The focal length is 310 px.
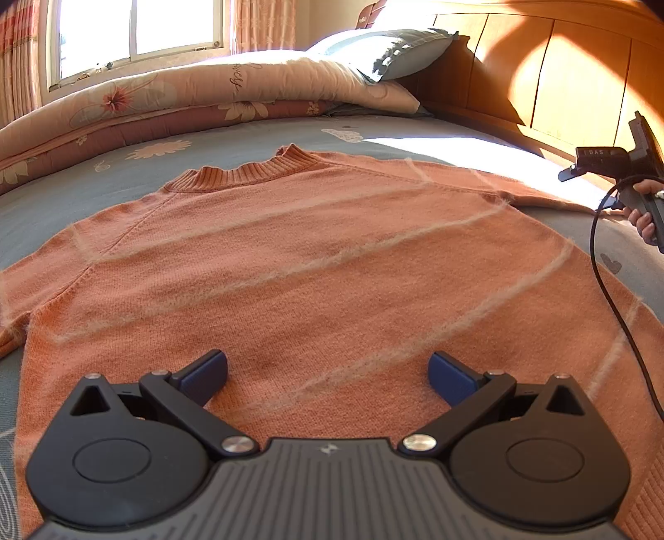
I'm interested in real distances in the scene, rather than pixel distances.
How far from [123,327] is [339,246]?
16.2 centimetres

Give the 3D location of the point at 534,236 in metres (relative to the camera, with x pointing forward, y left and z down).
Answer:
(0.264, -0.211, -0.045)

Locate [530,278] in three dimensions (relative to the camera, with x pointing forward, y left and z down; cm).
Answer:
(20.9, -16.1, -0.1)

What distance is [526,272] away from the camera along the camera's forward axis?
8.47 inches

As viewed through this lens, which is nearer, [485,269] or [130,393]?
[130,393]

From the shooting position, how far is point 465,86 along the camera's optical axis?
2.673 ft

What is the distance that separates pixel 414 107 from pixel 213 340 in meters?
0.996

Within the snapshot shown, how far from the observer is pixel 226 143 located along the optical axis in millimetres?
545

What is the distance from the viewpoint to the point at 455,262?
0.221 meters

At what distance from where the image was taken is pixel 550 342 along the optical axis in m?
0.159

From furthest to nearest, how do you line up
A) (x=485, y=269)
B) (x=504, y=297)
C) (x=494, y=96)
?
1. (x=494, y=96)
2. (x=485, y=269)
3. (x=504, y=297)

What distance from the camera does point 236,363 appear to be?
150 mm

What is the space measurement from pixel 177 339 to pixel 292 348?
0.222ft

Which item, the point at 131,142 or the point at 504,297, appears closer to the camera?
the point at 504,297

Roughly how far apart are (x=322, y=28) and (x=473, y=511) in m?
2.534

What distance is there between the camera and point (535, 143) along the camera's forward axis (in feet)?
2.150

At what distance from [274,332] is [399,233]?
0.443ft

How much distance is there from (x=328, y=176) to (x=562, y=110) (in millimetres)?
724

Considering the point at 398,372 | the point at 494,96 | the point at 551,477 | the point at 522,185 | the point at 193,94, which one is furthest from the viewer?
the point at 494,96

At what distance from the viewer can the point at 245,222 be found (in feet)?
0.873

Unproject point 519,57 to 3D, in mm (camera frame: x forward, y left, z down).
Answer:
(598, -562, -653)

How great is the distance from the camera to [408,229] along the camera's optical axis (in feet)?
0.826

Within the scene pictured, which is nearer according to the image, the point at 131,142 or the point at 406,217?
the point at 406,217
